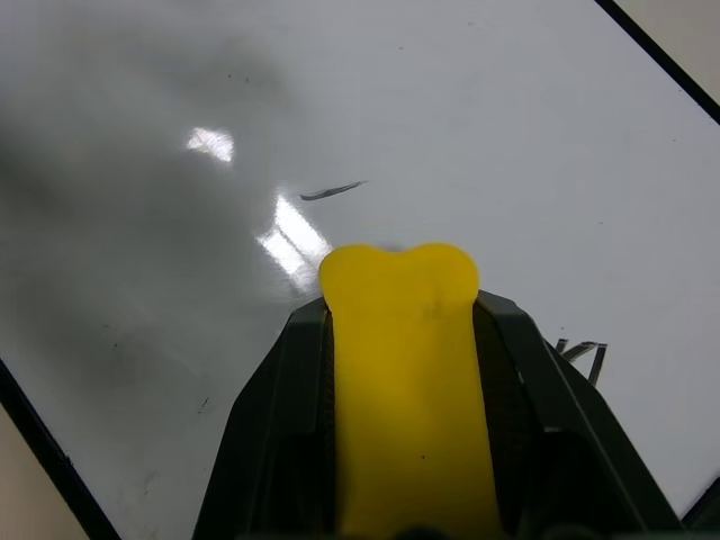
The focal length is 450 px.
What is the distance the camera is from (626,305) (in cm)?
12.2

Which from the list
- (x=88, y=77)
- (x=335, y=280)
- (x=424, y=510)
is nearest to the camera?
(x=424, y=510)

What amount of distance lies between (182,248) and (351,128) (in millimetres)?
56

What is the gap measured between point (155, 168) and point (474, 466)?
0.333 feet

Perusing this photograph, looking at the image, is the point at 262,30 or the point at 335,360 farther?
the point at 262,30

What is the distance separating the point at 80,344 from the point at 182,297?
25 mm

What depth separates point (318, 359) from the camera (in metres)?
0.072

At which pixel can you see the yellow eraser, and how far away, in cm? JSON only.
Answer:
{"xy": [407, 370], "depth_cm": 8.1}

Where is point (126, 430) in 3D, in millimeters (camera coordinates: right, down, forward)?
(-51, 36, 99)

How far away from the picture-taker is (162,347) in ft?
0.345

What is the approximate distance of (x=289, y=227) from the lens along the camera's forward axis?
11.6 cm

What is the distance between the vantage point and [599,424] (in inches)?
2.44

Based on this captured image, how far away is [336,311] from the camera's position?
8.7 centimetres

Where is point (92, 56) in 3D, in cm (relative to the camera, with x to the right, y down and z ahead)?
(-7.1, -5.8, 11.8)

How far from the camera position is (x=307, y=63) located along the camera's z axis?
127 mm

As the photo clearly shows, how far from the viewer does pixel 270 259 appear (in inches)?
4.48

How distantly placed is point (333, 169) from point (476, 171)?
4.1 centimetres

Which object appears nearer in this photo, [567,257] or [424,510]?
[424,510]
